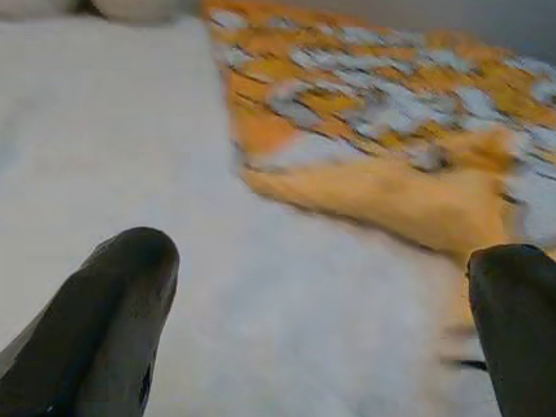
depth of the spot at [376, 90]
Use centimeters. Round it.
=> About 88 cm from the camera.
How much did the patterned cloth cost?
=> The photo can't tell.
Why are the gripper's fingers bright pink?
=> They aren't pink; they're dark, nearly black.
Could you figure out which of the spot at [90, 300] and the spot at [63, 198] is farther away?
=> The spot at [63, 198] is farther.
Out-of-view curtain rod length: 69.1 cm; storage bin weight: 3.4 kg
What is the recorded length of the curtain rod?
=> The curtain rod is recorded as 69.1 cm long.
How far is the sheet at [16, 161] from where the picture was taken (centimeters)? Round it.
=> Roughly 56 cm.
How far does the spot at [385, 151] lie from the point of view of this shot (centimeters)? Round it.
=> 64 cm, roughly.
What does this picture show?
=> A patterned orange and pale grey cloth lies on a whitish surface, with two dark gripper fingers at the lower edges.
